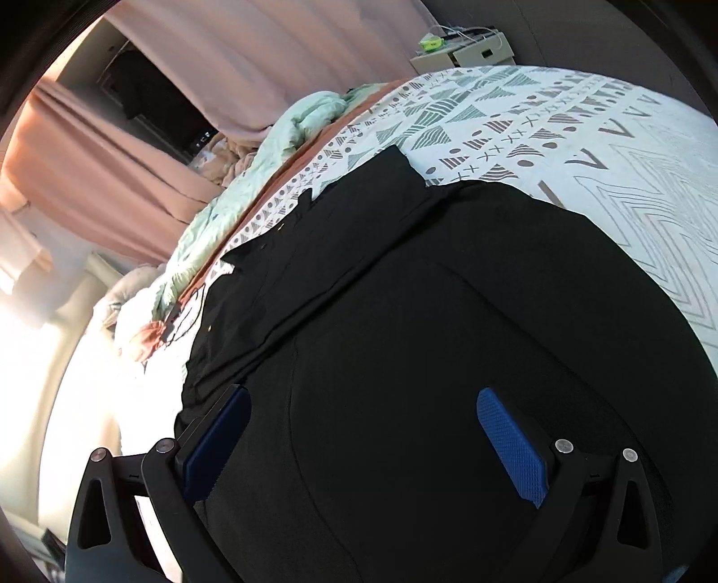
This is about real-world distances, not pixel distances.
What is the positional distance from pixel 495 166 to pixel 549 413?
253mm

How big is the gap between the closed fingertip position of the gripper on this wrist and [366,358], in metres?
0.063

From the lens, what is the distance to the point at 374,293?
0.227 m

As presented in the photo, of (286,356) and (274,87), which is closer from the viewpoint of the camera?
(286,356)

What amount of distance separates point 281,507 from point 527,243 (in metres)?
0.257

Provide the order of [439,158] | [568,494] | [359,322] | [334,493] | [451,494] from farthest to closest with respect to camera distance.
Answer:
[439,158] → [359,322] → [334,493] → [451,494] → [568,494]

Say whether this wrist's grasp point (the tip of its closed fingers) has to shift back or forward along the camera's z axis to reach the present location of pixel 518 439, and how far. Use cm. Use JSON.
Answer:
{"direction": "back", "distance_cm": 5.8}

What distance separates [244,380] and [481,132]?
0.436 meters

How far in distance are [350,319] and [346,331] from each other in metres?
0.012

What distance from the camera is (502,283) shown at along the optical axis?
152mm

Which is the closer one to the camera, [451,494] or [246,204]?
[451,494]

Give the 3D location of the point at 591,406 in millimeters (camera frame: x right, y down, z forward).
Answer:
(103, 45, 88)

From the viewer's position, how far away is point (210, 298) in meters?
0.516

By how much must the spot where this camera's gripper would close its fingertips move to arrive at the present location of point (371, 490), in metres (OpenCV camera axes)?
(0.003, 0.068, 0.005)

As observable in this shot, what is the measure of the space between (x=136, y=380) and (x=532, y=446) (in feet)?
3.862

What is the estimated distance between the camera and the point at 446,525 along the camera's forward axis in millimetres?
102

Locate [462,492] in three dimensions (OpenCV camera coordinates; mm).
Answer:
(48, 89, 106)

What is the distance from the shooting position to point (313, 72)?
105.9 centimetres

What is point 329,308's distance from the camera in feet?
0.867

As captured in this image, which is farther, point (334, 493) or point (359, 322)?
point (359, 322)

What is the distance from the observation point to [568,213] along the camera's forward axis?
13.6 cm

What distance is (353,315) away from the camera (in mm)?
230

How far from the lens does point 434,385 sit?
0.149 meters

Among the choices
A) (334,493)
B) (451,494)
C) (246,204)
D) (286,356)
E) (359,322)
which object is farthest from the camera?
(246,204)

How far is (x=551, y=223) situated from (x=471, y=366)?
0.106 meters

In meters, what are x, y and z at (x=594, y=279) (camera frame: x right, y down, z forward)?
(0.123, -0.015, 0.110)

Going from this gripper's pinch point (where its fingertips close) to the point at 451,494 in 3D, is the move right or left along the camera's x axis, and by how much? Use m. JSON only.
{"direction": "right", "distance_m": 0.042}
